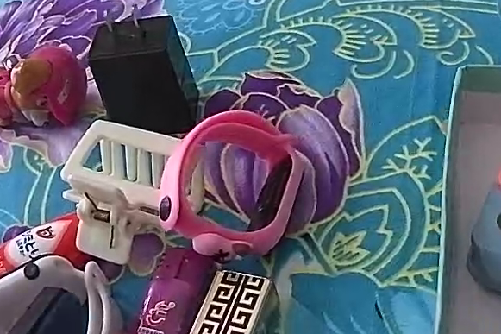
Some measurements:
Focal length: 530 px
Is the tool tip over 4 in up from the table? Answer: No.
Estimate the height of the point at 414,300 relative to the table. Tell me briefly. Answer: Relative to the table, the height of the point at 414,300 is 0.0 in.
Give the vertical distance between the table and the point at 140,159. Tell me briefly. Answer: Relative to the table, the height of the point at 140,159 is 0.9 in.
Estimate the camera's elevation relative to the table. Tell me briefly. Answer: The lens's height over the table is 6.4 in.
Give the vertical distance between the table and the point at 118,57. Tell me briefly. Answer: Relative to the table, the height of the point at 118,57 is 1.6 in.
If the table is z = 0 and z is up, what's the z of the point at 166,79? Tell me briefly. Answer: The point at 166,79 is 1.0 in above the table.
